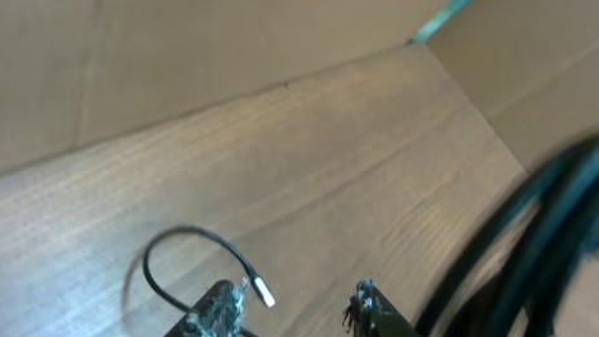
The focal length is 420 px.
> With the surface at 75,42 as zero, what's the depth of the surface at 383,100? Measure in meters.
The surface at 383,100 is 0.418 meters farther back.
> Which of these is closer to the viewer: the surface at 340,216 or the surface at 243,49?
The surface at 243,49 is closest.
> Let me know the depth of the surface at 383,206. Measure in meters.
Roughly 0.584 meters.
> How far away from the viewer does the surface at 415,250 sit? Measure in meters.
Around 0.575 meters.
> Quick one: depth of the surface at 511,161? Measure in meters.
Somewhere near 0.830 meters.
